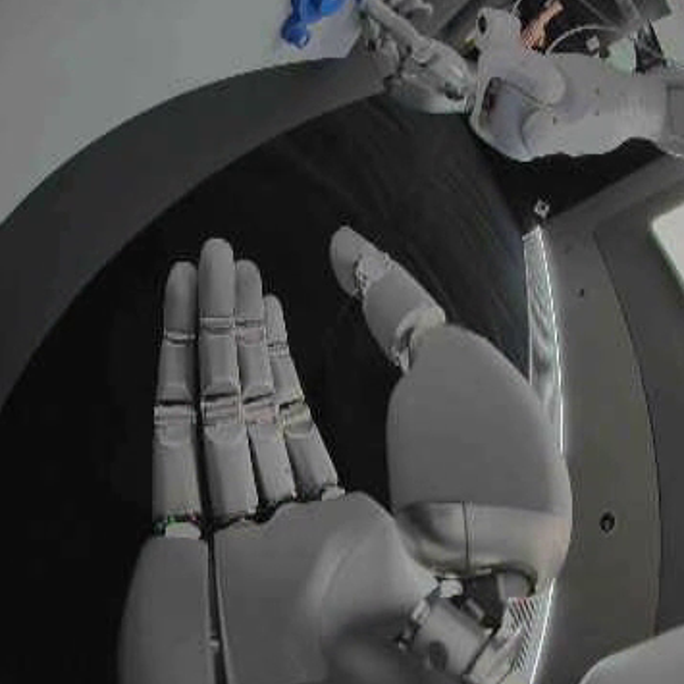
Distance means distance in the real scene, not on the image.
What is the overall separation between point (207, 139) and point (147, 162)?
7.3 cm

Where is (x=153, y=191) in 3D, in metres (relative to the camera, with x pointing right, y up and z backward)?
(-0.180, 0.115, -0.195)

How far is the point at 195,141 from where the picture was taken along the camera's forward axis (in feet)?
0.663

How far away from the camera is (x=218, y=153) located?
0.253m

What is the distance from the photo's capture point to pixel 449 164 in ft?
5.233

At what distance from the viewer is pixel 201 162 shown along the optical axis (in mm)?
237

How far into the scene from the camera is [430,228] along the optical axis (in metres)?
1.262

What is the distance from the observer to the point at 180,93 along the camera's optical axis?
13.2cm

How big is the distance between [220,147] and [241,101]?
0.171 ft

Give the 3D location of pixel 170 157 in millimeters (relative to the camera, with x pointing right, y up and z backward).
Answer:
(-157, 136, -186)

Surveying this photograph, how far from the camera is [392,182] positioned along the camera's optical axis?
44.09 inches

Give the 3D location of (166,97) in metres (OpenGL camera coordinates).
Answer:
(-0.120, 0.134, -0.124)

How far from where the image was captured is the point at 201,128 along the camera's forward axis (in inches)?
7.63

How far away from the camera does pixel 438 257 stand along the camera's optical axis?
1.253m
